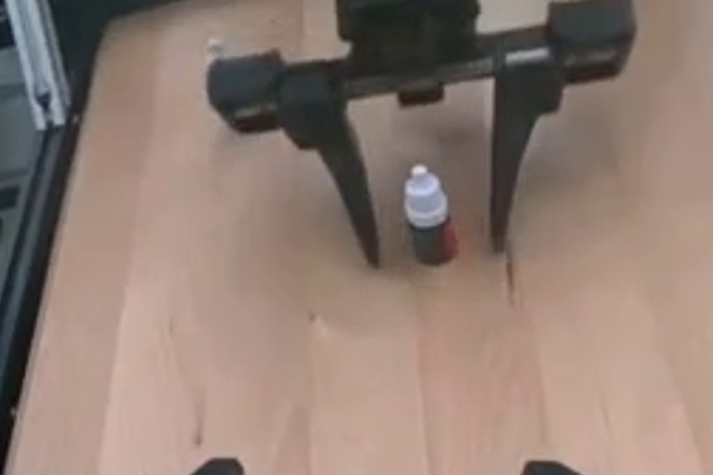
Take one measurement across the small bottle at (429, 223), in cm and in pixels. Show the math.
Physical size ≈ 4.5 cm
Edges: (419, 168), (438, 265)
Apparent size = sqrt((438 - 419)^2 + (265 - 168)^2) = 99 px
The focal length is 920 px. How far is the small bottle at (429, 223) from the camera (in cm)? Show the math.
Distance from the camera = focal length * physical size / apparent size = 920 * 4.5 / 99 = 41.8 cm
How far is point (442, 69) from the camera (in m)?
0.396
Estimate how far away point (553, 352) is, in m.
0.364
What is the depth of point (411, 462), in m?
0.352
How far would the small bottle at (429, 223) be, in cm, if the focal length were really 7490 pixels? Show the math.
Distance from the camera = focal length * physical size / apparent size = 7490 * 4.5 / 99 = 340.5 cm
